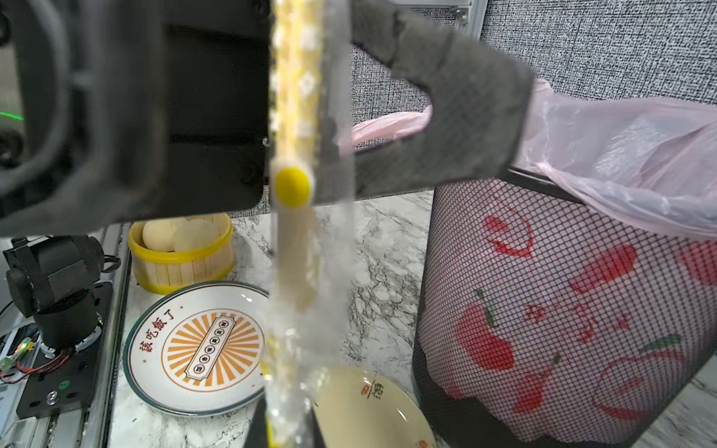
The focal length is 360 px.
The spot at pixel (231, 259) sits 0.558 m from the camera.
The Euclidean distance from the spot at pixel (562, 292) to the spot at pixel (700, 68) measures 0.484 m.
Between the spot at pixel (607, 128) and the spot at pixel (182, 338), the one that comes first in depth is the spot at pixel (607, 128).
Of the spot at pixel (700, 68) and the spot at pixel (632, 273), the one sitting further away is the spot at pixel (700, 68).
